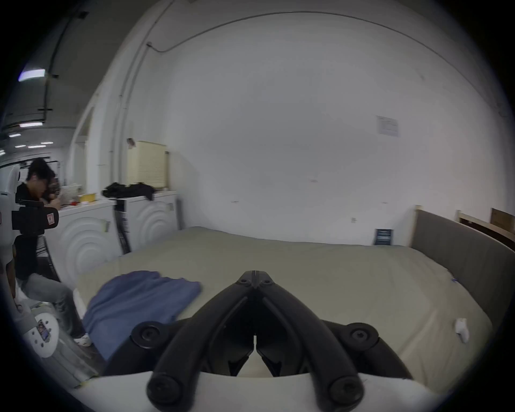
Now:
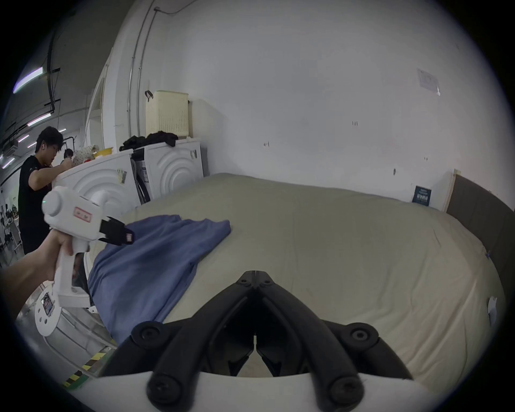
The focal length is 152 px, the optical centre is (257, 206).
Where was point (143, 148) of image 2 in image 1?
[124, 200]
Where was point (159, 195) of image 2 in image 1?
[138, 245]
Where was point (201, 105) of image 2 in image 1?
[177, 157]
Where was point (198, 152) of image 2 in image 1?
[174, 205]
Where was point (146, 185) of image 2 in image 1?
[127, 235]
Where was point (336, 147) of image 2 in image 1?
[297, 203]
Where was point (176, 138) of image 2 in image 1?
[154, 190]
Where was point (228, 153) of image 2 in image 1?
[201, 207]
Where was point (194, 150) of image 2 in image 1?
[170, 203]
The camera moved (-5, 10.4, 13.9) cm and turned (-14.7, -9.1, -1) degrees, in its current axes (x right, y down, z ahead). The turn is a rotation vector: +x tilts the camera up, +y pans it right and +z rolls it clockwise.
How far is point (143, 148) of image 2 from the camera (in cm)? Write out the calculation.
Match in image 1: (124, 200)
Lens distortion: too large to triangulate
Estimated depth ~ 76.7 cm
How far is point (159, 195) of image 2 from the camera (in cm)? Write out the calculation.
Match in image 1: (138, 245)
Lens distortion: too large to triangulate
Estimated depth ~ 94.4 cm
